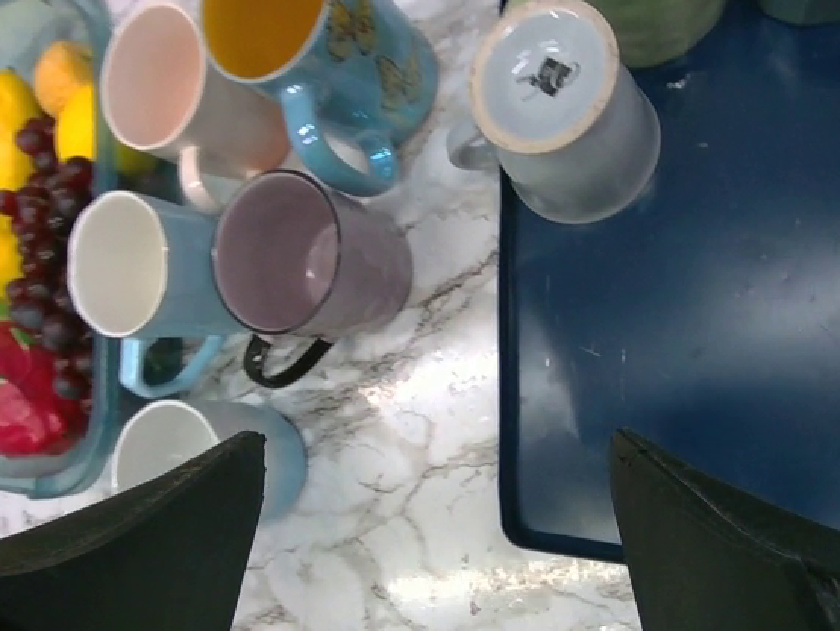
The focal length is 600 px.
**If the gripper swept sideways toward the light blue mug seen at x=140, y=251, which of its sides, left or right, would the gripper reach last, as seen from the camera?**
left

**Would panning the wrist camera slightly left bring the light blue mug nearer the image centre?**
yes

